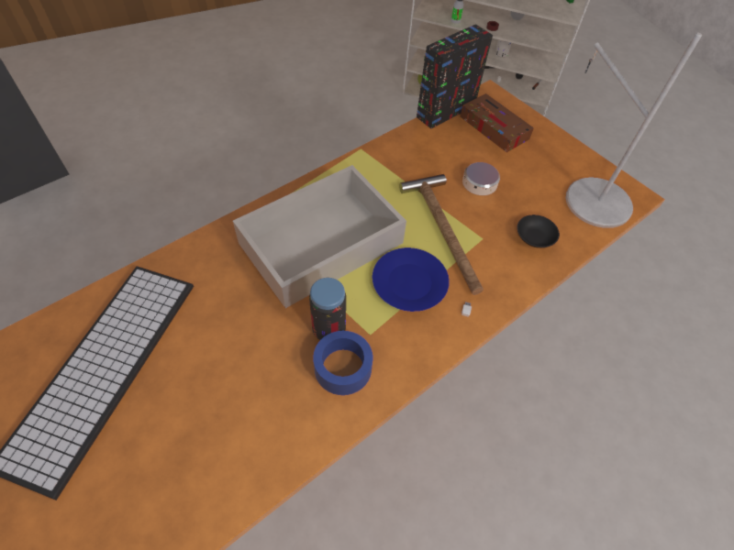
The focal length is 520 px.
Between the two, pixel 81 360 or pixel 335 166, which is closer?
pixel 81 360

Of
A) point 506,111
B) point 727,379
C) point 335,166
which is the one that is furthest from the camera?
point 727,379

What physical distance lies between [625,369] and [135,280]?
172.2 cm

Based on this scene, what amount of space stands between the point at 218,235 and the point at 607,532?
147.7 cm

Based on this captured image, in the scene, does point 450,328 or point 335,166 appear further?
point 335,166

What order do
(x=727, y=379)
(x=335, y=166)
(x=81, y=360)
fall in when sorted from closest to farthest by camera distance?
(x=81, y=360)
(x=335, y=166)
(x=727, y=379)

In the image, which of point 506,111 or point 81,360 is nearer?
point 81,360

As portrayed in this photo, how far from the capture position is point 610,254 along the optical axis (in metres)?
2.25

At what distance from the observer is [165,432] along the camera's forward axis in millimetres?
895

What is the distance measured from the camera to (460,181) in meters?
1.27

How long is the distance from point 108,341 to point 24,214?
65.68 inches

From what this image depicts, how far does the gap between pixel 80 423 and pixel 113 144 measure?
2.00 m

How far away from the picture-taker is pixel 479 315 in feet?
3.46

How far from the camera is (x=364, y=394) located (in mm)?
948

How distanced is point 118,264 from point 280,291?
1399 mm

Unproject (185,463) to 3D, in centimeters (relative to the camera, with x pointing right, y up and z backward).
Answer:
(-30.3, -31.5, -86.7)

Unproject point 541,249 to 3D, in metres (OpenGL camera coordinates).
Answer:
(0.389, 0.056, -1.157)

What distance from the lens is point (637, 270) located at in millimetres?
2207

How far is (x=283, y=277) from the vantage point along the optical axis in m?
1.08

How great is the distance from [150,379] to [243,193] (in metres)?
1.53

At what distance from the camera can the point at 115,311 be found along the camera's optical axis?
1007 millimetres

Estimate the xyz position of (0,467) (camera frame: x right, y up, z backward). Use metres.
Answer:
(-0.590, -0.310, -0.837)

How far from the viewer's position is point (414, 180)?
1.23m
